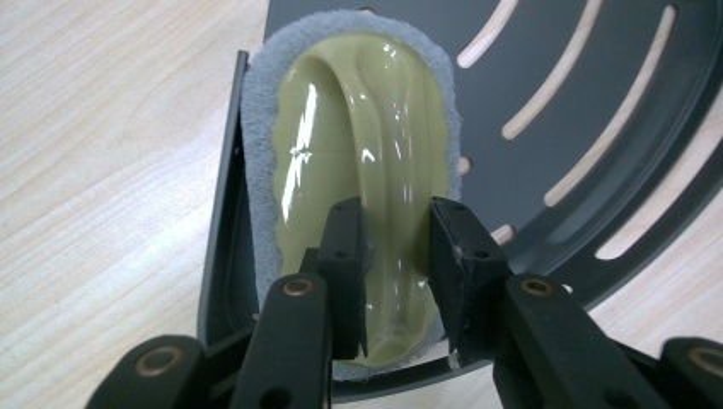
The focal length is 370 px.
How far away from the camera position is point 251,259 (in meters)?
0.17

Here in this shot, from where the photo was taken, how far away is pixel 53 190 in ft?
0.52

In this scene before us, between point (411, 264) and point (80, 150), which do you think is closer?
point (411, 264)

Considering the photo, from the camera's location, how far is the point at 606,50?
18.3 centimetres

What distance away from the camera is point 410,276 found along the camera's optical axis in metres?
0.11

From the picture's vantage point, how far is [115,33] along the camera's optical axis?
0.509 ft

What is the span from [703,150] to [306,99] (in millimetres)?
213

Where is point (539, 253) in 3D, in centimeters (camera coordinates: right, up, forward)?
(8.9, -2.4, 18.5)

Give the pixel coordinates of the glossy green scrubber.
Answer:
(357, 171)

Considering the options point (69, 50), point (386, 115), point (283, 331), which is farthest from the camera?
point (69, 50)

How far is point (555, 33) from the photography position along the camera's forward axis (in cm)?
18.0

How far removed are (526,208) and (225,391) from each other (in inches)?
6.44

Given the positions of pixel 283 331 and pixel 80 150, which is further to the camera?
pixel 80 150

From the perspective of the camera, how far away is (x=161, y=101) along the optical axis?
16.0 centimetres

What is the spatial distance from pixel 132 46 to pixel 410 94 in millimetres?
126

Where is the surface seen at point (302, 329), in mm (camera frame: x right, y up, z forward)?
(-10, -20, 60)

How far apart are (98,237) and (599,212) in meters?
0.24

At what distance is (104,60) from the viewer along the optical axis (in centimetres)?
15.6
